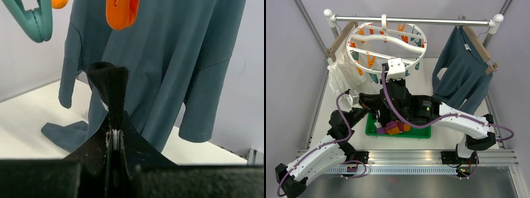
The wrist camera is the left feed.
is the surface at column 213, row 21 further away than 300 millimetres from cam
yep
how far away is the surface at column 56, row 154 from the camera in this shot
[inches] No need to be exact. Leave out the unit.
24
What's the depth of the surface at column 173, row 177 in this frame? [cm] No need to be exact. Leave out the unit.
3
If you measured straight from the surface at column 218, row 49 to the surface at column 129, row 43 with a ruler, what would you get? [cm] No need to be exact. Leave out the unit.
17
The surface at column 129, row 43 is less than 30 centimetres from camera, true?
nope
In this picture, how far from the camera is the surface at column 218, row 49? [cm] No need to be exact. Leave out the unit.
47
